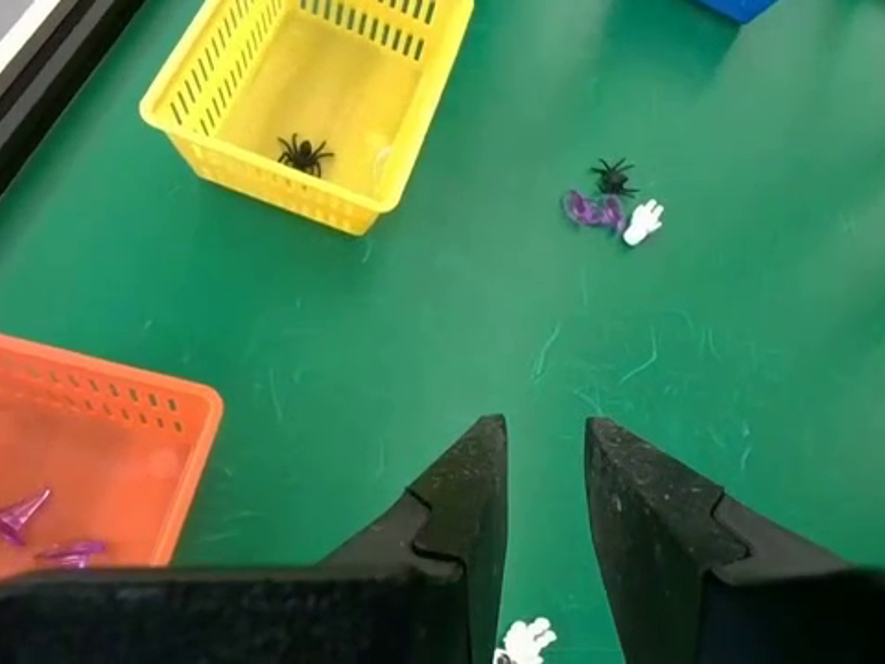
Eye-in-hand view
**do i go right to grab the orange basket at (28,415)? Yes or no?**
No

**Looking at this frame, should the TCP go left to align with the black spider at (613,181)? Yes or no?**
No

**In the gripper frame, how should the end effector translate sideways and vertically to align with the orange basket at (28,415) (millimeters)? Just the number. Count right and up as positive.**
-204, -59

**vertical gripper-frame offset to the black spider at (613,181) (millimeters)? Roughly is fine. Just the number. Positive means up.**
19

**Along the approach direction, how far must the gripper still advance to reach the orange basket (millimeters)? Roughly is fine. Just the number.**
123

